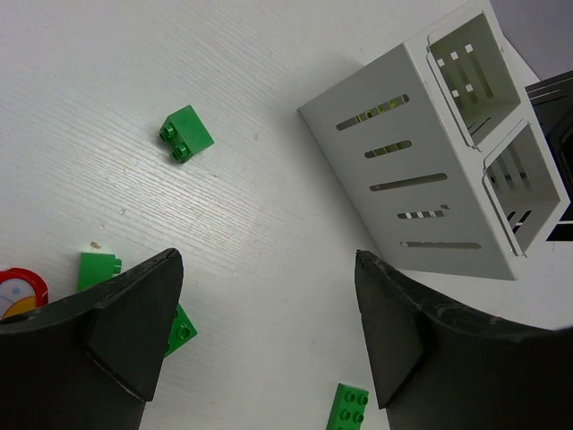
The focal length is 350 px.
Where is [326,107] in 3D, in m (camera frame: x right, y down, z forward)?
(0.039, -0.093, 0.297)

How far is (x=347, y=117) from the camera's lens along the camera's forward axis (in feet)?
0.936

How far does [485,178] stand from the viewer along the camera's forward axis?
242mm

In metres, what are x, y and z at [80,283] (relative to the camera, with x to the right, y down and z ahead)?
(-0.120, 0.039, 0.209)

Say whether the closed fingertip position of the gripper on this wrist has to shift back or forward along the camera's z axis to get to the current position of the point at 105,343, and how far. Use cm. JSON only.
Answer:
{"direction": "back", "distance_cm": 6.5}

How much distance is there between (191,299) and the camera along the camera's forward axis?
271 mm

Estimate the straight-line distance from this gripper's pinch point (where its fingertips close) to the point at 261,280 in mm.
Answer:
155

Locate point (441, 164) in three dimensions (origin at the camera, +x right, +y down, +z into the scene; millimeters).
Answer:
(113, -38, 244)

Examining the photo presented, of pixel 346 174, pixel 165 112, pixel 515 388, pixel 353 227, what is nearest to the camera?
pixel 515 388

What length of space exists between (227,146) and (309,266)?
129 millimetres

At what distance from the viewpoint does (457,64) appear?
287mm

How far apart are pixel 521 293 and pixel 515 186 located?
25.5 centimetres

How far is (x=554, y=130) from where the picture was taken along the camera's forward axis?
0.972 ft

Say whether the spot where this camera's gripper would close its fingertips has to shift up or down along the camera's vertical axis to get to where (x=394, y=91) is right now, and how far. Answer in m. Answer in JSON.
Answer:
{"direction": "up", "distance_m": 0.103}

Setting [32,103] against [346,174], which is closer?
[32,103]

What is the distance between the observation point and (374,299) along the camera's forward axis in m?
0.118

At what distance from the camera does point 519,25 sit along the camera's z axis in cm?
48.4

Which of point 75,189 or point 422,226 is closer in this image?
point 75,189

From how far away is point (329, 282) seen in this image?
333mm

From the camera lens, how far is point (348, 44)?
1.189ft

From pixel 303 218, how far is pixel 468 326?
0.839 feet

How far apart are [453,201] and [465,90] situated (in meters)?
0.109

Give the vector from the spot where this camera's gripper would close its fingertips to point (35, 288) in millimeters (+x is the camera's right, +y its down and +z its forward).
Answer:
(-135, 24, 50)

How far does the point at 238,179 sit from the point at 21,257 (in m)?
0.160

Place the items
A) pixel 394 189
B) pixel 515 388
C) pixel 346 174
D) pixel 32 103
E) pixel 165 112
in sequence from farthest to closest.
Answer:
pixel 346 174 > pixel 394 189 > pixel 165 112 > pixel 32 103 > pixel 515 388

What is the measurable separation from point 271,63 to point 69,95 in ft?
0.551

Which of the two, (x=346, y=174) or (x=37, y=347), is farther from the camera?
(x=346, y=174)
